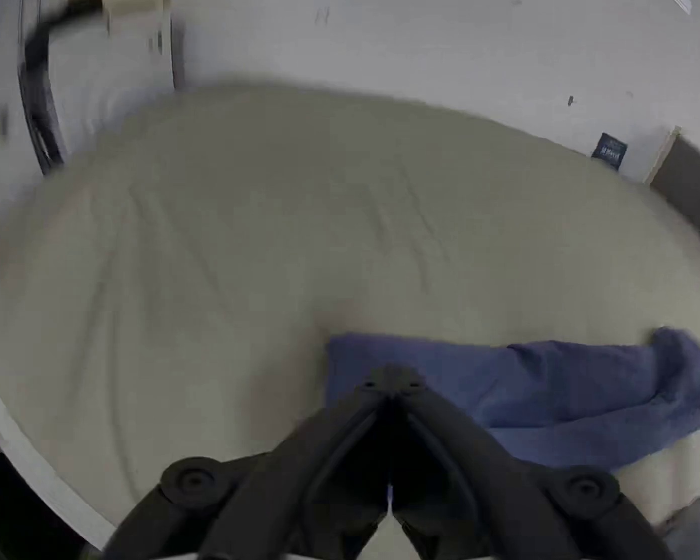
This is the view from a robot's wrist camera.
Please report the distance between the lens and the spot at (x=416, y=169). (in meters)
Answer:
around 0.463 meters
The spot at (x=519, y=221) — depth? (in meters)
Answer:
around 0.393 meters
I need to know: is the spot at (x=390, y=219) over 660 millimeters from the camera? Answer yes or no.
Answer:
no
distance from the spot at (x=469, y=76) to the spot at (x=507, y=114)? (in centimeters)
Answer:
around 20.9 centimeters
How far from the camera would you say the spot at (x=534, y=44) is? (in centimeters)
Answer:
around 58.8 centimeters
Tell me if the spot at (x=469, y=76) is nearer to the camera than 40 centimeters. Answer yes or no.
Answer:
no
